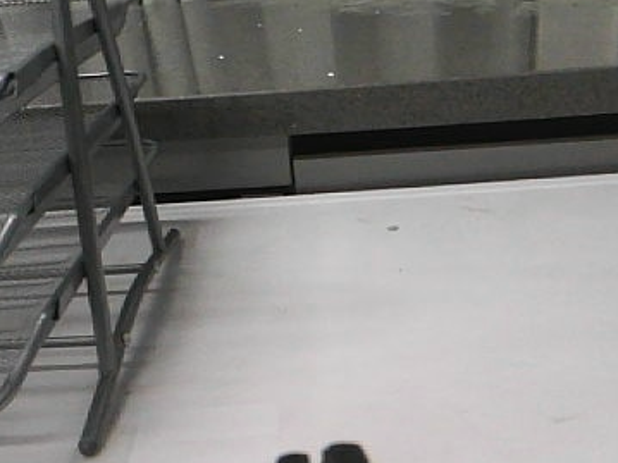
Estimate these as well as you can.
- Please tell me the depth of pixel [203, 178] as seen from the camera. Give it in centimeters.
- Pixel [203, 178] sits about 76 centimeters away.
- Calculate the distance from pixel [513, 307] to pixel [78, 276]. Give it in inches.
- That's roughly 11 inches.
